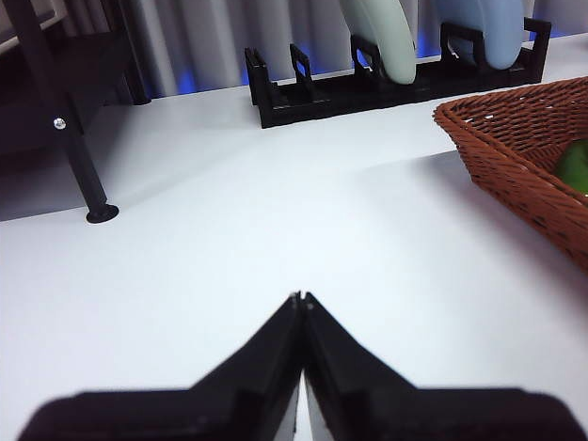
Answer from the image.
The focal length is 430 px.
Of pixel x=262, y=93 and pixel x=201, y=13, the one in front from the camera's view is pixel x=262, y=93.
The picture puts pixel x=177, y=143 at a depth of 53.4 centimetres.
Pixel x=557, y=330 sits 24.0 centimetres from the camera.
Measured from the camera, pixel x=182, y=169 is 46.7 centimetres away.
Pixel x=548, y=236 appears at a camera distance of 29.7 centimetres.
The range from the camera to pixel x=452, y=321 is 25.3 centimetres.
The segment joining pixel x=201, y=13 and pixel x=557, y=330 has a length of 65.7 centimetres.
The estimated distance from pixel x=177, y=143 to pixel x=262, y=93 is 12.3 centimetres.
